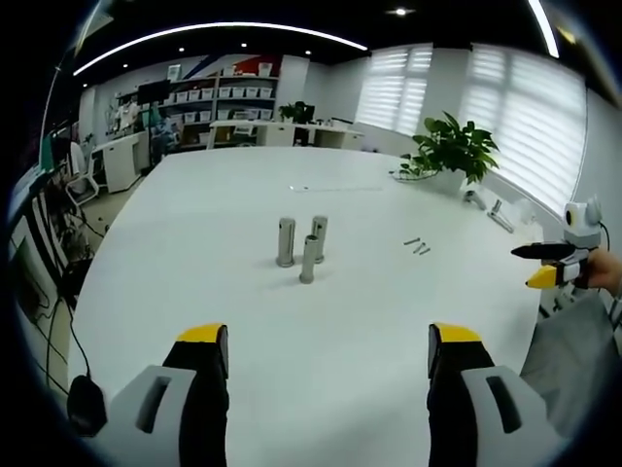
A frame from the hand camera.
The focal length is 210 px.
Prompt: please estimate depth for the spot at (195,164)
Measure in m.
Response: 0.588 m, roughly.

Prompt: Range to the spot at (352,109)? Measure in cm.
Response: Roughly 388.2 cm from the viewpoint.

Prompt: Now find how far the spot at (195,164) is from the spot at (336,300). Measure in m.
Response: Approximately 0.673 m.

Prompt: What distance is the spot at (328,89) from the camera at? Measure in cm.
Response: 453.1 cm.

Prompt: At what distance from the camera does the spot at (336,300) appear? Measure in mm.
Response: Its depth is about 238 mm.

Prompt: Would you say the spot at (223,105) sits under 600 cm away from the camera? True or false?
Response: True.

